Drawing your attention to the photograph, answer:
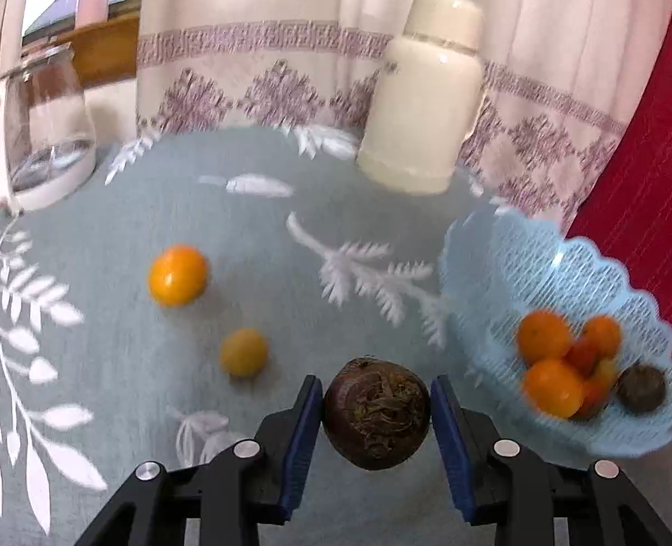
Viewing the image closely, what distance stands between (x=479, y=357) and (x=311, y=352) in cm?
9.7

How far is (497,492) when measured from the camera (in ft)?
0.189

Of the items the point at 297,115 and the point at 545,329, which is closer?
the point at 545,329

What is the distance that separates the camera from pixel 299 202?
0.324 metres

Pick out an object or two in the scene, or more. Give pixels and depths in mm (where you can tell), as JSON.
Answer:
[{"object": "cream thermos", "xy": [424, 92], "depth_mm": 324}, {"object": "small yellow fruit", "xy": [243, 352], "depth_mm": 174}, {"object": "glass kettle", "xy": [43, 126]}, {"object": "dark brown wrinkled fruit", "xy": [376, 413], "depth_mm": 98}, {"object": "light-blue lattice basket", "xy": [554, 276], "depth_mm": 259}]

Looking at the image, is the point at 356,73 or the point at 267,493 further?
the point at 356,73

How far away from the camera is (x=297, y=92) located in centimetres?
51.3

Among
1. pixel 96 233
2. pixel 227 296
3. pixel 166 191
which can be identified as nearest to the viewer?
pixel 227 296

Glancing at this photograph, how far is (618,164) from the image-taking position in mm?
779

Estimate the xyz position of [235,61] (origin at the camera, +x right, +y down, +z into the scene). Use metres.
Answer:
(-0.174, -0.347, 0.464)

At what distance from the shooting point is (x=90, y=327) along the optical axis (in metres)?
0.187

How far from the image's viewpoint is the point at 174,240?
26.3 centimetres

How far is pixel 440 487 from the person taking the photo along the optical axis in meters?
0.138

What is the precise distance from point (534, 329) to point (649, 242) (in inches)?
36.72

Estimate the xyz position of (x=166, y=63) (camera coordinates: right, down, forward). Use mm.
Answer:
(-269, -324, 403)

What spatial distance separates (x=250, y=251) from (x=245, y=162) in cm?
17.5

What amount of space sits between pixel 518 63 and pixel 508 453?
0.800 metres

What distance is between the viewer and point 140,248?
9.83 inches
